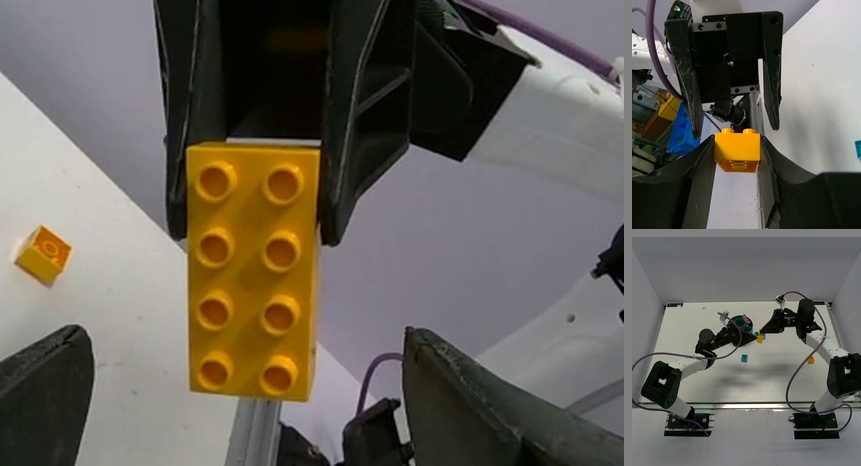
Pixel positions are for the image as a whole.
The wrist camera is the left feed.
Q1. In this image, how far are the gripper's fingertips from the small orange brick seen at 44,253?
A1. That's about 400 millimeters.

